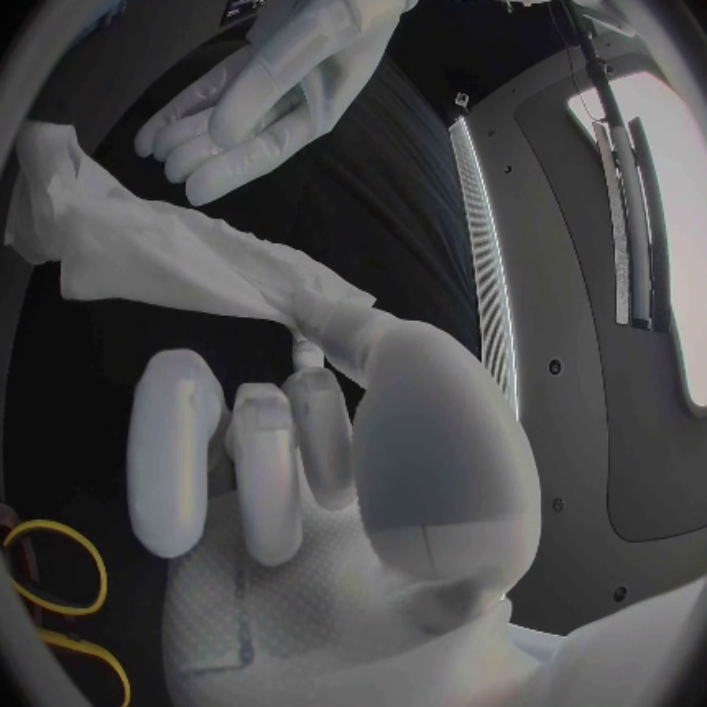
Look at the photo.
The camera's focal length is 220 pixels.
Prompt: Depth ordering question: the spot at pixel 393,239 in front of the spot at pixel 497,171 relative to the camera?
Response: Yes.

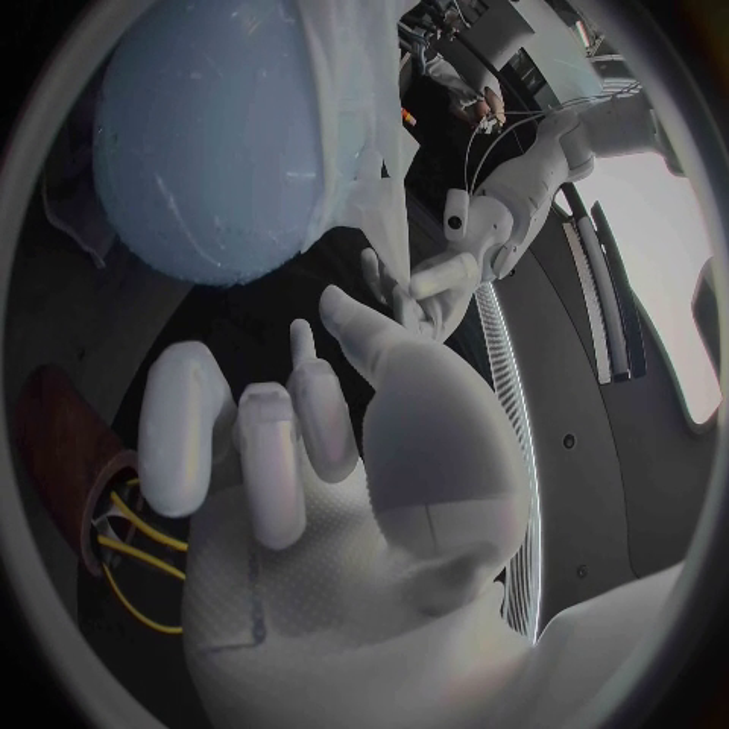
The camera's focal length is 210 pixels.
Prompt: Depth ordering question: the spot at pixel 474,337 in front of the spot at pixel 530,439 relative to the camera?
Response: No.

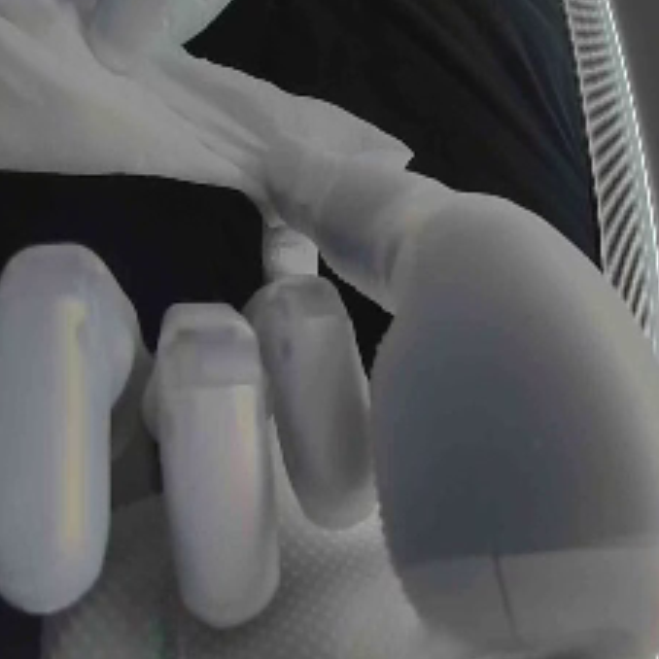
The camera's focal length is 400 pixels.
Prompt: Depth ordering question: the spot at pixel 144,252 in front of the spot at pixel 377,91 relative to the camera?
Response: Yes.

